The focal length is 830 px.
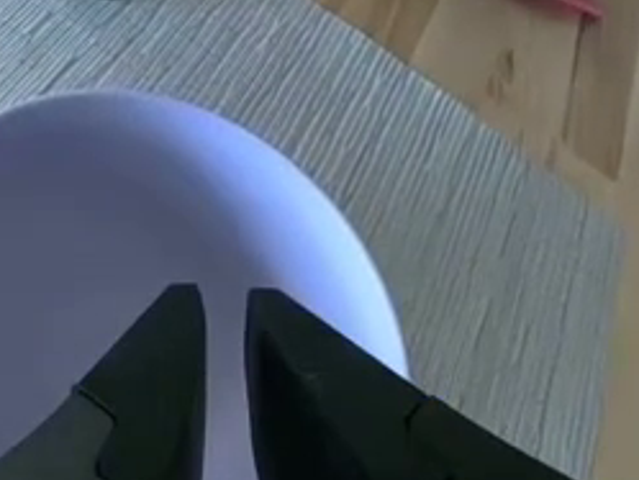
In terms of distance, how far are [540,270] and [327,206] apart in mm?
194

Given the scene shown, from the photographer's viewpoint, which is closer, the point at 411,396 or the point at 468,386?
the point at 411,396

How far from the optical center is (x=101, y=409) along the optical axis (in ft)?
0.23

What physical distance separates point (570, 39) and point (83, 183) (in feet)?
1.28

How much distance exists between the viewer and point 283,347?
0.09 metres

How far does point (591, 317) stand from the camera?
434mm

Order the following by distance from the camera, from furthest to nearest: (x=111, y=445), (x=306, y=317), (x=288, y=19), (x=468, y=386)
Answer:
(x=288, y=19) > (x=468, y=386) > (x=306, y=317) > (x=111, y=445)

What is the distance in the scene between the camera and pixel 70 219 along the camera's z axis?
0.818 ft

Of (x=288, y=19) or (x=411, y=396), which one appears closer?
(x=411, y=396)

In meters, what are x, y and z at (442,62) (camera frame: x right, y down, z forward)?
(0.065, -0.097, 0.470)

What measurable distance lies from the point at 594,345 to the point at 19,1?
1.016 ft

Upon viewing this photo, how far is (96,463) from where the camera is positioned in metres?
0.06

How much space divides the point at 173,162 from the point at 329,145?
142 mm

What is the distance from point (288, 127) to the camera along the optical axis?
38.6 centimetres

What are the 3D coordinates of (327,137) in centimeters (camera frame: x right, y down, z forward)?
(0.2, -4.8, 39.6)

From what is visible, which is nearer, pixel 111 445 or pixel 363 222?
pixel 111 445

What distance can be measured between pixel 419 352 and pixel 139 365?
0.967 ft

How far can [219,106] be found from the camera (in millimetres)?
369

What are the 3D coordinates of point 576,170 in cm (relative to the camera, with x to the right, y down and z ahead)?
(13.7, -3.9, 48.6)

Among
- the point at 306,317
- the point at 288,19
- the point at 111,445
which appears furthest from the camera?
the point at 288,19

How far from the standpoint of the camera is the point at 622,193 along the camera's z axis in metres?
0.50

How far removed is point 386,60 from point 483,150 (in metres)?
0.07

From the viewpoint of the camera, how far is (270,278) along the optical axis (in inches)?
10.77
